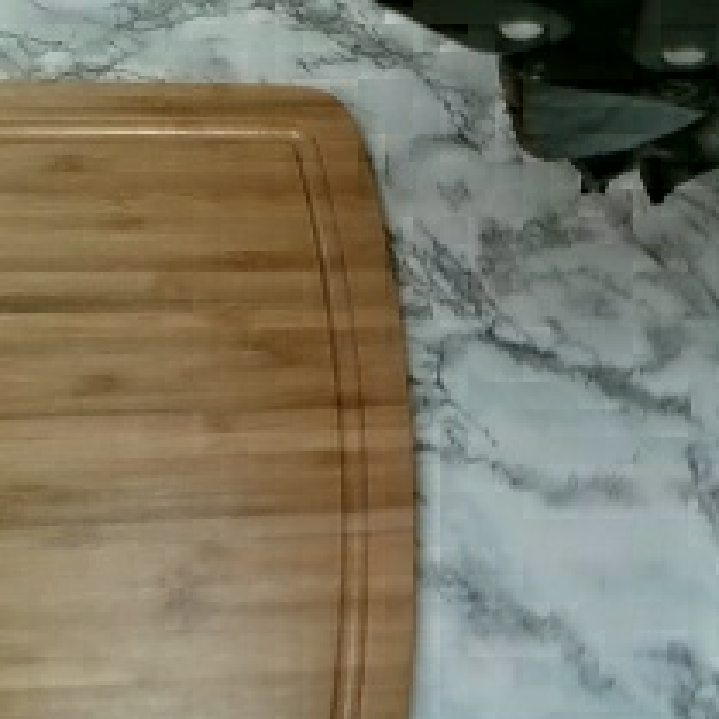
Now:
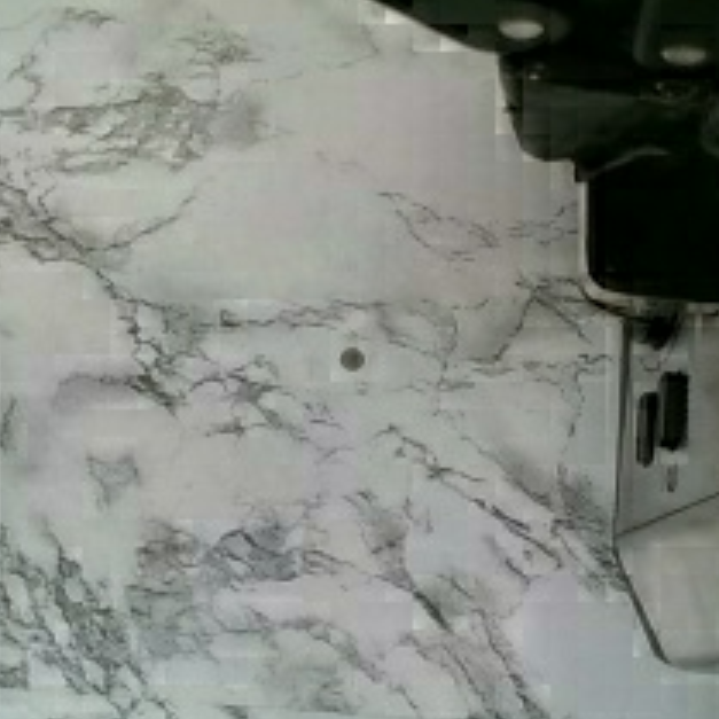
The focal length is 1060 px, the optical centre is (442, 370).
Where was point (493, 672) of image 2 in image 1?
[696, 289]
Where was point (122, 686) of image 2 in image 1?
[485, 312]
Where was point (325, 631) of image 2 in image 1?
[594, 273]
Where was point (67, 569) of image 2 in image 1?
[440, 250]
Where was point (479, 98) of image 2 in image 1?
out of view
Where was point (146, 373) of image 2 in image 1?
[460, 132]
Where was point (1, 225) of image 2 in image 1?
[354, 48]
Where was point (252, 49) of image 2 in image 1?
out of view
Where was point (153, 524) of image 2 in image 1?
[483, 221]
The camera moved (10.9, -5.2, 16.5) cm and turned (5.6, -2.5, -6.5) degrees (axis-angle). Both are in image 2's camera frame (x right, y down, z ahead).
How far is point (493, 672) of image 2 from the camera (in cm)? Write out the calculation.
Match in image 1: (696, 289)
Lens distortion: small
Without the rotation = (696, 289) rotated by (-5.6, 2.5, 6.5) degrees = (747, 424)
Shift in x = 747 - 493 = 254 px
Pixels from centre = 747 - 442 = 305 px
Depth = (focal length * move right - pixels from centre * move ahead) / shift = (1060 * 10.9 - 305 * 16.5) / 254 = (11554 - 5032.5) / 254 = 6521.5 / 254 = 25.7 cm
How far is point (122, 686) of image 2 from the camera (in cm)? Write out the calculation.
Match in image 1: (485, 312)
Lens distortion: small
Without the rotation = (485, 312) rotated by (-5.6, 2.5, 6.5) degrees = (532, 423)
Shift in x = 532 - 122 = 410 px
Pixels from centre = 532 - 442 = 90 px
Depth = (focal length * move right - pixels from centre * move ahead) / shift = (1060 * 10.9 - 90 * 16.5) / 410 = (11554 - 1485) / 410 = 10069 / 410 = 24.6 cm
